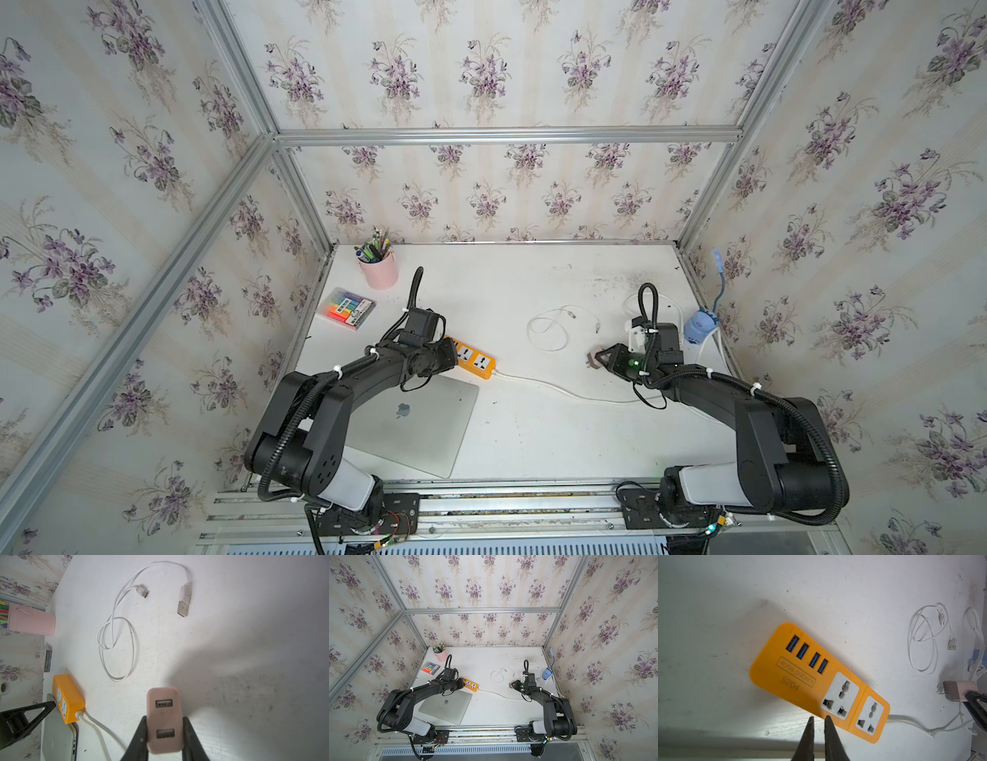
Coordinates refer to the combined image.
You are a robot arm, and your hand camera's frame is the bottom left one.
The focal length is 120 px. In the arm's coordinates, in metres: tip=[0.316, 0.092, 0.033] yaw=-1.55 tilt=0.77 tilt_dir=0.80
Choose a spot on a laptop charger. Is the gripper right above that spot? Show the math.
Laptop charger: pixel (162, 697)
Where the gripper would land: (183, 709)
Error right in the picture ≈ 0.003 m
Error up in the picture ≈ 0.022 m
Picture right, in the arm's axes = (cos(yaw), sin(yaw)) = (cos(-1.55), sin(-1.55)) = (0.021, -1.000)
Picture up, in the arm's axes = (-sin(yaw), cos(yaw)) = (1.000, 0.021)
Move = error right × picture right + error up × picture up = 0.003 × (0.021, -1.000) + 0.022 × (1.000, 0.021) = (0.022, -0.003) m
New position = tip + move = (0.316, 0.092) + (0.022, -0.003) = (0.338, 0.089) m
Length of the move = √(0.022² + (-0.003)²) = 0.022 m
Lined up (within 0.02 m)? 0.022 ≥ 0.02, so no
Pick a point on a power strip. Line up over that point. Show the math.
Power strip: pixel (69, 697)
Where the gripper would land: (183, 709)
Error right in the picture ≈ -0.271 m
Error up in the picture ≈ -0.025 m, ignoring height (the point only appears above the landing spot because of the viewpoint)
Picture right, in the arm's axes = (cos(yaw), sin(yaw)) = (cos(-1.55), sin(-1.55)) = (0.021, -1.000)
Picture up, in the arm's axes = (-sin(yaw), cos(yaw)) = (1.000, 0.021)
Move = error right × picture right + error up × picture up = -0.271 × (0.021, -1.000) + (-0.025) × (1.000, 0.021) = (-0.031, 0.270) m
New position = tip + move = (0.316, 0.092) + (-0.031, 0.270) = (0.285, 0.362) m
Length of the move = √((-0.031)² + 0.270²) = 0.272 m
Already lined up (within 0.02 m)? 0.272 ≥ 0.02, so no
